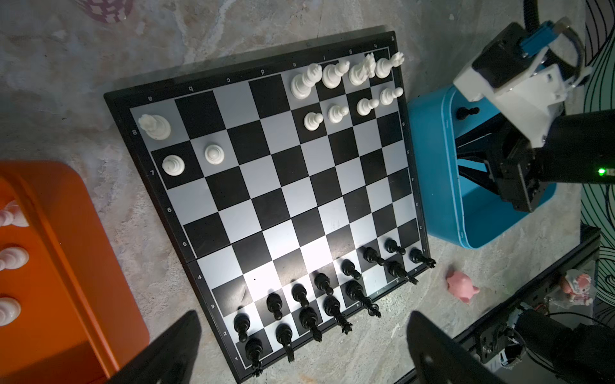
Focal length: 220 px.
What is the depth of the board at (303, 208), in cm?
24.2
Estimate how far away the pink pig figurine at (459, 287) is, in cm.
31.2
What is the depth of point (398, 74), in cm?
24.4
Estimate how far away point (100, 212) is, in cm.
18.5
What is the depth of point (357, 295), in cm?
24.9
